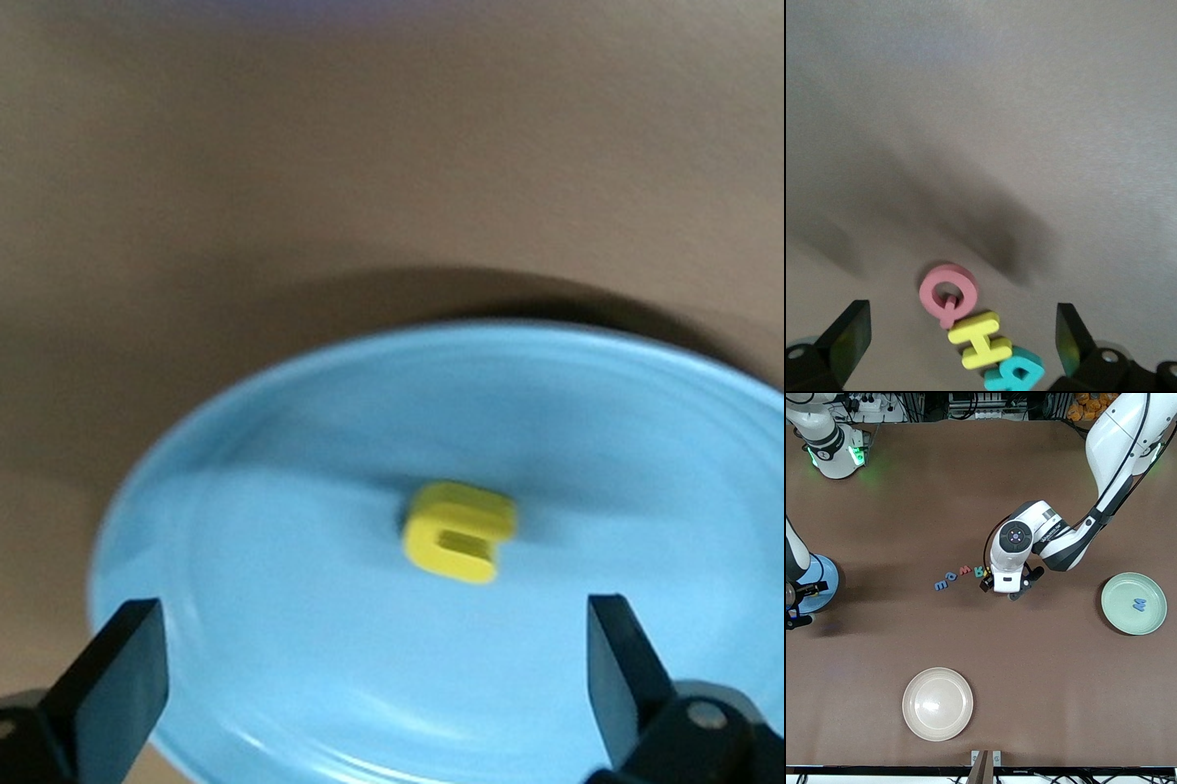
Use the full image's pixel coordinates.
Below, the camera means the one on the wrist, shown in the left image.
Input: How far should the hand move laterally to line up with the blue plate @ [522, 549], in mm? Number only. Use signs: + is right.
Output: +34
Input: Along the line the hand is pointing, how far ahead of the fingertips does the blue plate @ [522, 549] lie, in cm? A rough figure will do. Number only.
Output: 2
